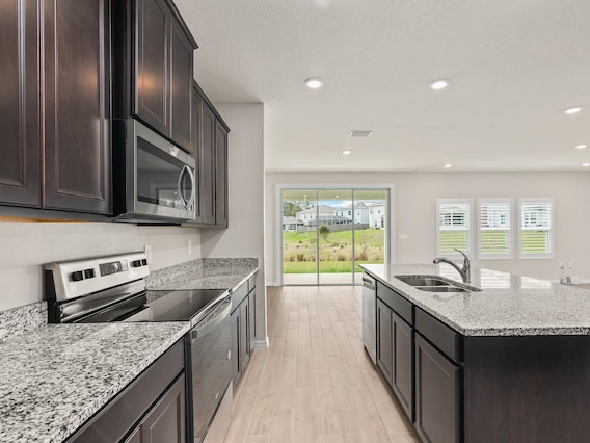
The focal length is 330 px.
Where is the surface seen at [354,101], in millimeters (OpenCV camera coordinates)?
(609, -1222, 3313)

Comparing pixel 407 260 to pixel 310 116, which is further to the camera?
pixel 407 260

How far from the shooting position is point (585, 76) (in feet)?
8.85

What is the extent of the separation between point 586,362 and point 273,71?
2.66 metres

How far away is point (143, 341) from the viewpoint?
1.20 meters

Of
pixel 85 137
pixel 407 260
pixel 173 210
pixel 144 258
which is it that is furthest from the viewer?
pixel 407 260

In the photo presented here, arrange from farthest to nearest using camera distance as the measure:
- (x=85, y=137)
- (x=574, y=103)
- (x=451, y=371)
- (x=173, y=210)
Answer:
(x=574, y=103), (x=173, y=210), (x=451, y=371), (x=85, y=137)

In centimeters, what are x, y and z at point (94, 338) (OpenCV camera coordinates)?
(-74, 43, 123)

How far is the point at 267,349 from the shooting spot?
11.5 ft

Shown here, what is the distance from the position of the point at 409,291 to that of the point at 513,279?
1.06m

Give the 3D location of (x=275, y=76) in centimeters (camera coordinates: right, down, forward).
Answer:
(-16, -123, 277)

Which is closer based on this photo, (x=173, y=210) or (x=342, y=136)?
(x=173, y=210)

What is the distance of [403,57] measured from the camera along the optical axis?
243 cm

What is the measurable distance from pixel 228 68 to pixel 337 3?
1.13 m

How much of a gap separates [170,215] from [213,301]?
1.72 ft

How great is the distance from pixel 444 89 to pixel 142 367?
125 inches

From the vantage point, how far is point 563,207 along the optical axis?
7.35m

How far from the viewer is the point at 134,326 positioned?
4.56 ft

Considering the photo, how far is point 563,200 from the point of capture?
7.35 m

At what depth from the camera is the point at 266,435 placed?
6.92ft

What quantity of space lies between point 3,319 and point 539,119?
4.97 meters

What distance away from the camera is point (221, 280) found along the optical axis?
257 centimetres

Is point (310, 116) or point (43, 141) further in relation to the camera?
point (310, 116)
